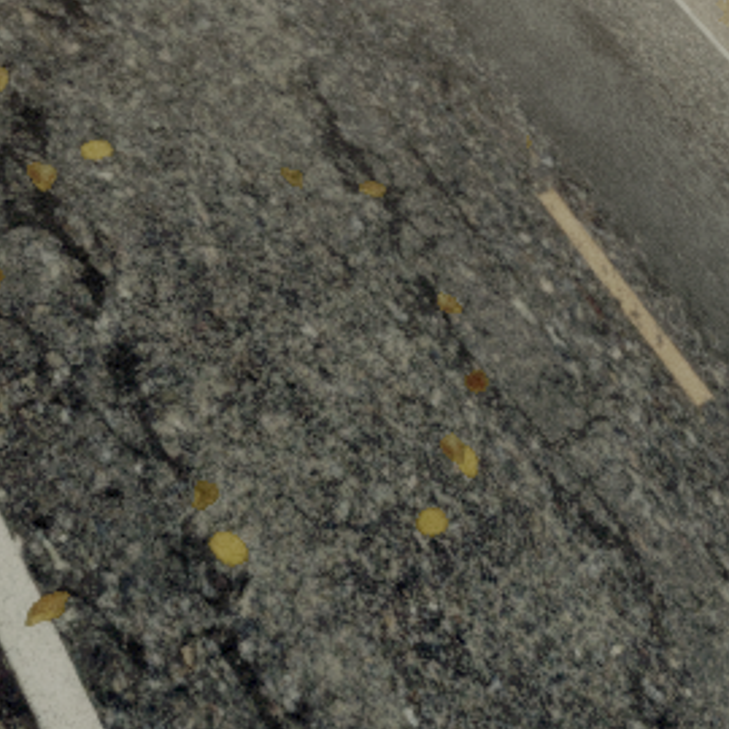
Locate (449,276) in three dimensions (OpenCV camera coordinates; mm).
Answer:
(440, -483, 4540)

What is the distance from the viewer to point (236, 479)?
11.6 feet

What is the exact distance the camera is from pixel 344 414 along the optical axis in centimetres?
389

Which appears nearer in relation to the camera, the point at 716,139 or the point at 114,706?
the point at 114,706

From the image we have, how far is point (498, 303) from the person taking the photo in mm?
4609

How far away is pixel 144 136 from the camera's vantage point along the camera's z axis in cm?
408

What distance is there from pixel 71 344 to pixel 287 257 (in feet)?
3.71

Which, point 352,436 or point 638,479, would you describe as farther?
point 638,479

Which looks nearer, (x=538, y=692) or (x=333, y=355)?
(x=538, y=692)

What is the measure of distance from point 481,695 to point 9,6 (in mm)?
3826

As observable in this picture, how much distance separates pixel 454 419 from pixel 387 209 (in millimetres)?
1205

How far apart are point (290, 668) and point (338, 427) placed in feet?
3.29

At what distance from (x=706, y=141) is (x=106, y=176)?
4698mm

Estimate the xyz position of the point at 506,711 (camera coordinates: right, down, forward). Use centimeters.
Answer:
(55, 135, 362)

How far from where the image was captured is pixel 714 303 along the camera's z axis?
5.50 metres

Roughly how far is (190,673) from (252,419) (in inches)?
39.6

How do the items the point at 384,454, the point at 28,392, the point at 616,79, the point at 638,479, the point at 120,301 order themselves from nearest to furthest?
the point at 28,392, the point at 120,301, the point at 384,454, the point at 638,479, the point at 616,79

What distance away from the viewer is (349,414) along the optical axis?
390 centimetres

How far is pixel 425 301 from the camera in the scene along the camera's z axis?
4386 mm

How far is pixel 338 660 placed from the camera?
3410mm

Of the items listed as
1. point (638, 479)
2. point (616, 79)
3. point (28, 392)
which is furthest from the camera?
point (616, 79)

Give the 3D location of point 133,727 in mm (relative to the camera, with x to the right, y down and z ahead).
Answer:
(-781, 1196, 3024)

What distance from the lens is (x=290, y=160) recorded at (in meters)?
4.41
